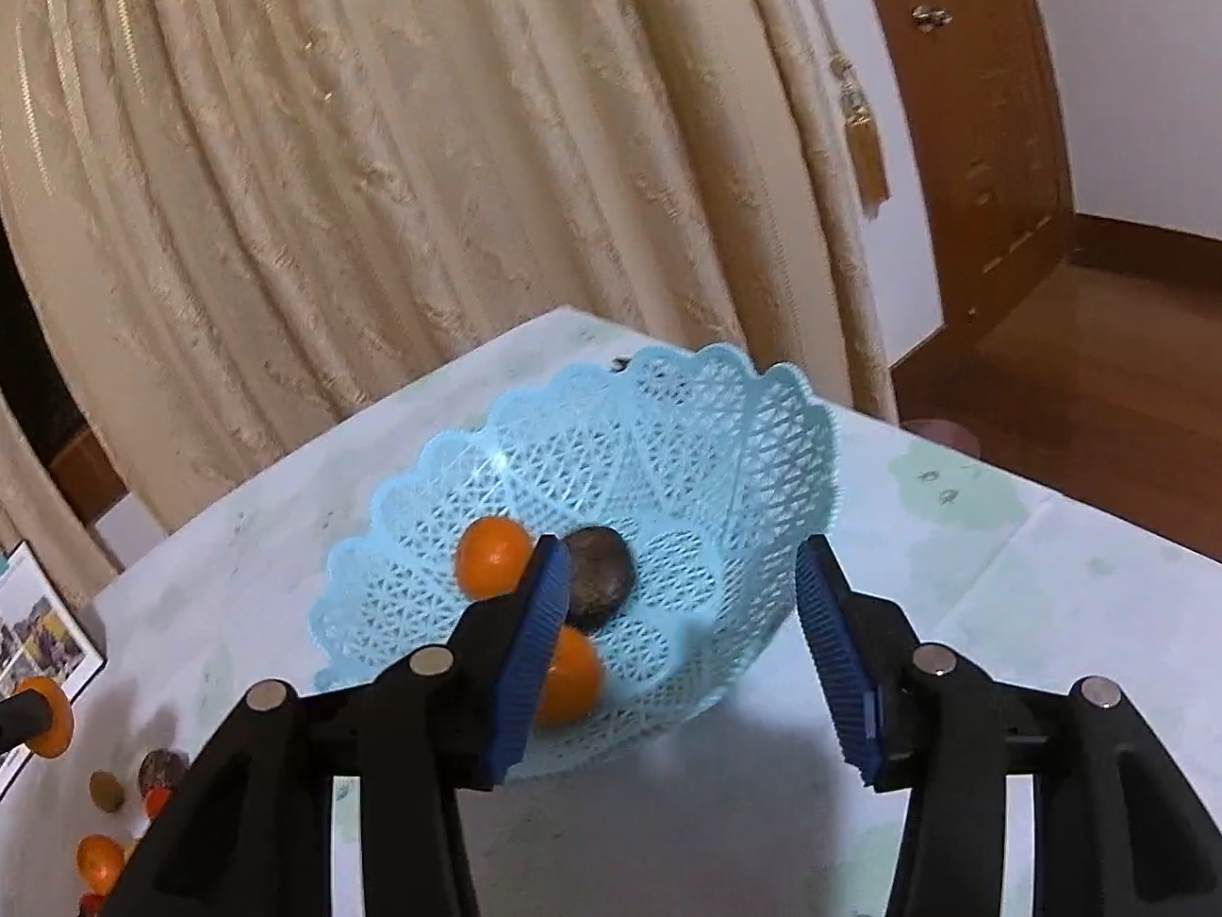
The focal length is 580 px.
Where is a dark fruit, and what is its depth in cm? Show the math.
Position in the image: (602, 585)
Opposite edges: (598, 526), (602, 625)
Size in pixels = sqrt((602 - 598)**2 + (625 - 526)**2) = 99 px
True size ~ 3.8 cm
Depth = focal length * true size / size in pixels = 580 * 3.8 / 99 = 22.3 cm
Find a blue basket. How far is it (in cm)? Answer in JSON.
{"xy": [701, 457], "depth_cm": 26.2}
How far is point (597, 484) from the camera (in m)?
0.284
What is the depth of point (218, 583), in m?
0.344
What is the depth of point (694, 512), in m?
0.255
